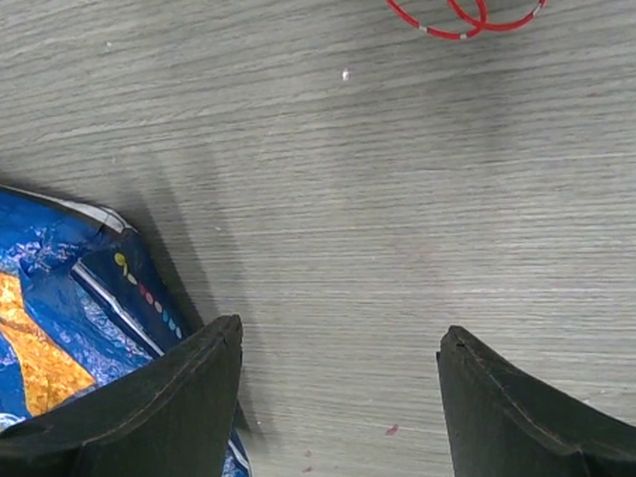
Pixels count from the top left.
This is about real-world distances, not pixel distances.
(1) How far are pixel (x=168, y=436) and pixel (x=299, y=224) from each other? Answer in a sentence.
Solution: Measured point to point, pixel (x=168, y=436) and pixel (x=299, y=224) are 14.2 cm apart.
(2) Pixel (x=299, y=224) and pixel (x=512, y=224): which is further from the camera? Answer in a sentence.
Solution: As for pixel (x=299, y=224) and pixel (x=512, y=224), the farther away is pixel (x=299, y=224).
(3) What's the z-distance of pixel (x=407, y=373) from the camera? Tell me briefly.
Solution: The camera is separated from pixel (x=407, y=373) by 24.9 cm.
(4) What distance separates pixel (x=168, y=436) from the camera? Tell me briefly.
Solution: The distance from the camera to pixel (x=168, y=436) is 9.1 cm.
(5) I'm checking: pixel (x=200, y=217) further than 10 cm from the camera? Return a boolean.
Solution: True
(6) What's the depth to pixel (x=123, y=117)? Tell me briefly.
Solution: Looking through the camera, pixel (x=123, y=117) is about 22.8 cm away.
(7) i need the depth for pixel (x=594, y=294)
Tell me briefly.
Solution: The camera is separated from pixel (x=594, y=294) by 19.6 cm.
